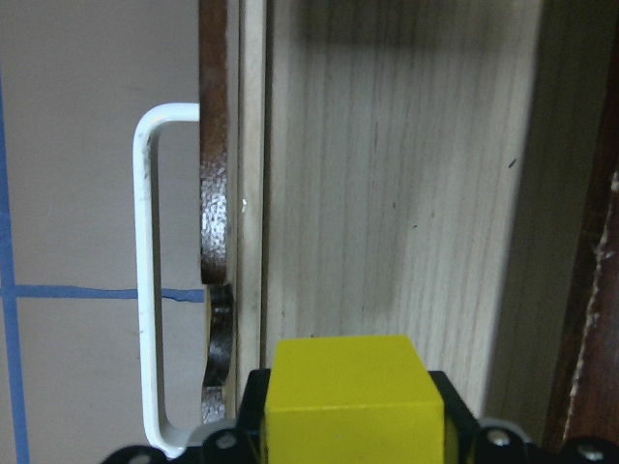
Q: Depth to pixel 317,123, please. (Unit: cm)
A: It's about 21.3 cm away.
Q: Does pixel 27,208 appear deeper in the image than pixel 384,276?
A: Yes.
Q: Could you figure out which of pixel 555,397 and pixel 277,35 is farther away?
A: Pixel 277,35.
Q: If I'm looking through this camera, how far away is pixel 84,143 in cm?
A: 32.7 cm from the camera.
